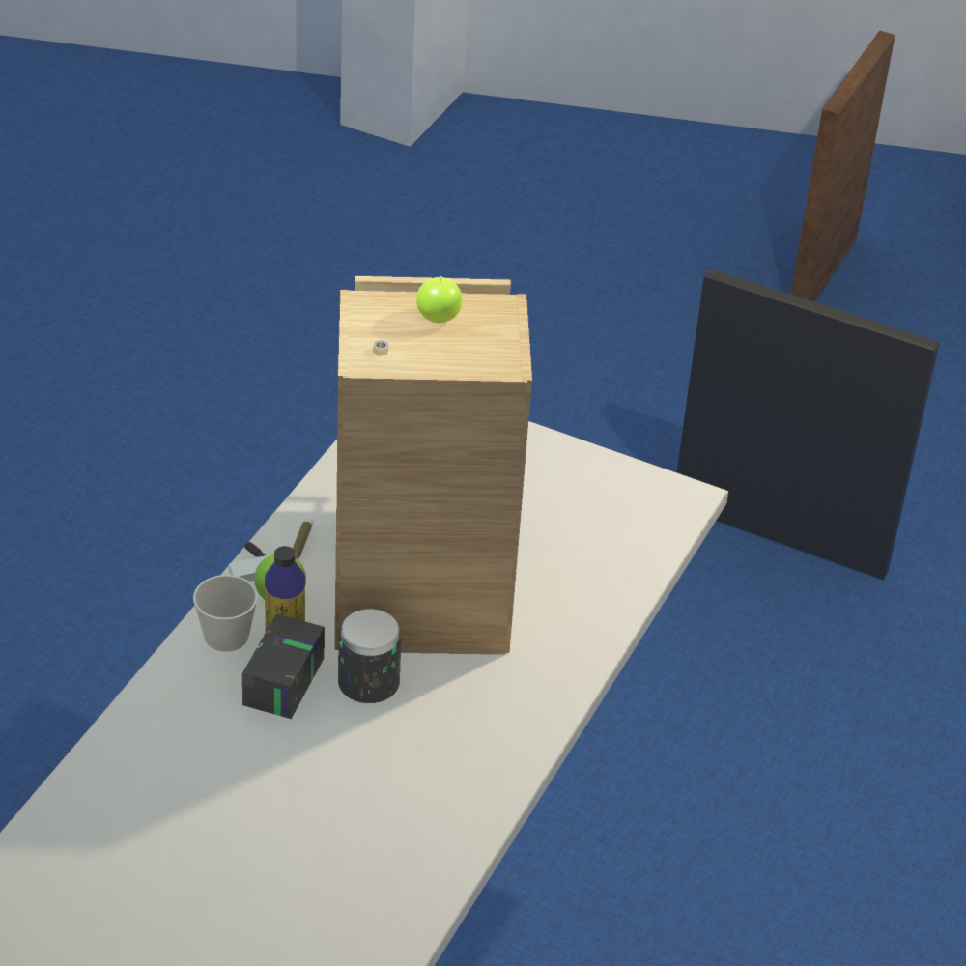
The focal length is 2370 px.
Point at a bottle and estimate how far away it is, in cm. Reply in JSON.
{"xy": [284, 587], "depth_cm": 335.9}
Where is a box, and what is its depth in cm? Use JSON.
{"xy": [283, 666], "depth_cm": 330.8}
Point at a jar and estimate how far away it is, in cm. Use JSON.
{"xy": [369, 656], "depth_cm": 328.9}
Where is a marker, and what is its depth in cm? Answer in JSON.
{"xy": [302, 536], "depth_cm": 358.3}
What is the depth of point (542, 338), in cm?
544.2
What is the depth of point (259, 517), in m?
4.936
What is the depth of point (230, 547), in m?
4.864
